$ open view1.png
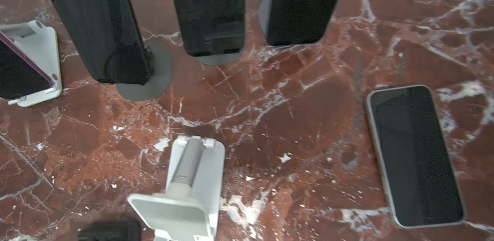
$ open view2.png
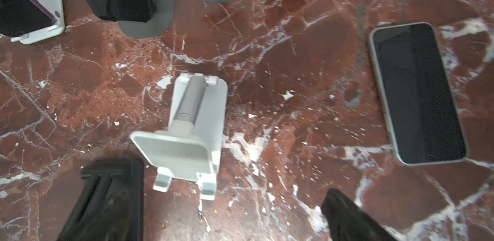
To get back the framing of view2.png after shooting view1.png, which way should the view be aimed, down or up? Down
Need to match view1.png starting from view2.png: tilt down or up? Up
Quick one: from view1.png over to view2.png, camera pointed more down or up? Down
